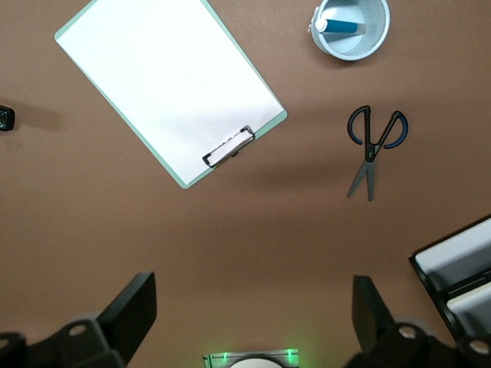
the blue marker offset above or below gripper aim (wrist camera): 19.2 cm up
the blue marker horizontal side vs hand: right
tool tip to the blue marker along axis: 25.1 cm
